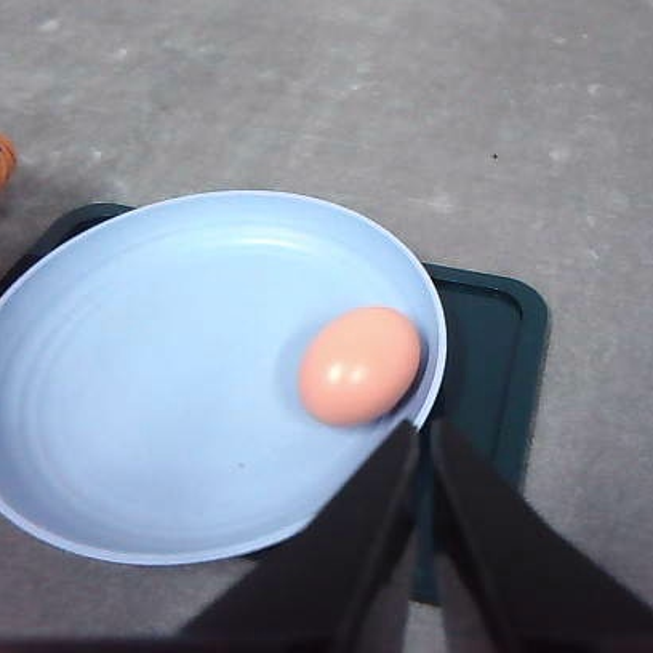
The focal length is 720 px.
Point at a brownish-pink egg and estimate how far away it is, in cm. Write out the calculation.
Position in the image: (360, 365)
Endpoints: (319, 420), (399, 312)
Apparent span = sqrt((399 - 319)^2 + (420 - 312)^2) = 134 px
Physical span ≈ 5.5 cm
Depth = focal length * physical span / apparent span = 720 * 5.5 / 134 = 29.6 cm
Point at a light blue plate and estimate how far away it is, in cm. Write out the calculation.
Position in the image: (136, 428)
Endpoints: (19, 525), (370, 221)
Apparent span = sqrt((370 - 19)^2 + (525 - 221)^2) = 464 px
Physical span ≈ 19.4 cm
Depth = focal length * physical span / apparent span = 720 * 19.4 / 464 = 30.1 cm
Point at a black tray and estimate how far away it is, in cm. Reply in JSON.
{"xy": [495, 316], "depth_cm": 35.8}
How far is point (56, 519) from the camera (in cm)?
26.1
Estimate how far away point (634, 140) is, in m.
0.471
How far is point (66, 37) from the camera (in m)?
0.564
